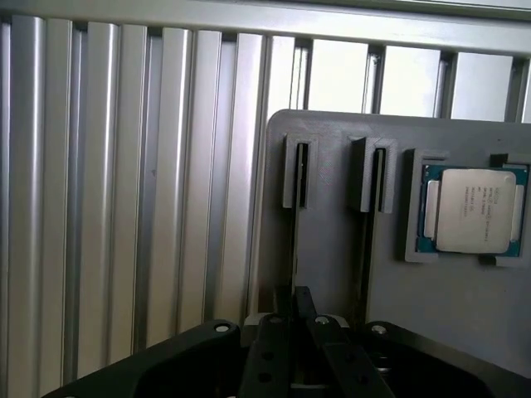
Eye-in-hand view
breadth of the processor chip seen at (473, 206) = 5 centimetres
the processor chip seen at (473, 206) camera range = 16 centimetres
